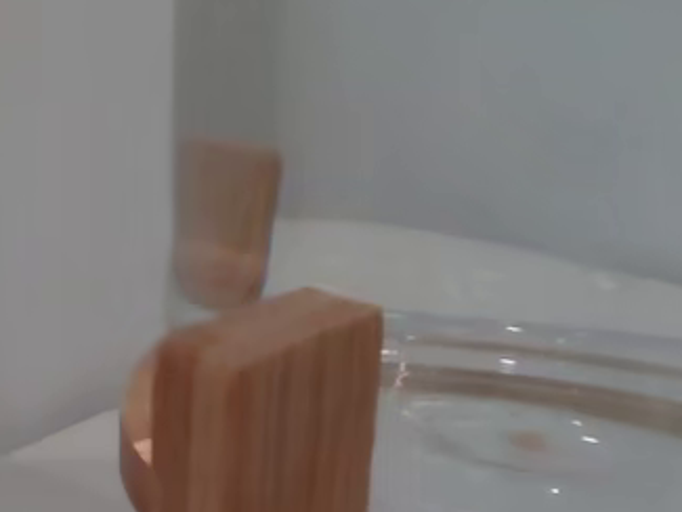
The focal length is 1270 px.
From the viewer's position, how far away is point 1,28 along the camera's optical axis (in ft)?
1.298

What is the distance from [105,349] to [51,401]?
2.9 cm

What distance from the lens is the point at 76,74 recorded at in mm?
423

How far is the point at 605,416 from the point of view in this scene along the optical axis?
24.3 cm

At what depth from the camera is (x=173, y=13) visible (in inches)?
17.70

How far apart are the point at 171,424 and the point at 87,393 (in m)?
0.319

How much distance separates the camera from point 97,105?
1.422 ft

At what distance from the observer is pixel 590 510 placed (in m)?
0.207

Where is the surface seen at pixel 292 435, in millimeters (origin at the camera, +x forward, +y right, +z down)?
(164, -6, 23)

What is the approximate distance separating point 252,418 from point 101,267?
30.8 centimetres

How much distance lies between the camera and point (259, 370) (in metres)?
0.157

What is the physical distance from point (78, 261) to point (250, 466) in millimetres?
299

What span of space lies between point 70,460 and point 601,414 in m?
0.238

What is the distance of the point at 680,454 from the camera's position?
23.0 centimetres

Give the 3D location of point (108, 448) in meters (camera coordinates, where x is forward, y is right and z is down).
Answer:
(0.442, -0.082, 0.067)

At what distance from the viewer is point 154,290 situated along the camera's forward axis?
480mm

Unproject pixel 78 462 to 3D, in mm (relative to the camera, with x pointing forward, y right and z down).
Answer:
(429, -89, 70)

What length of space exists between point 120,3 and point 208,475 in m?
0.301
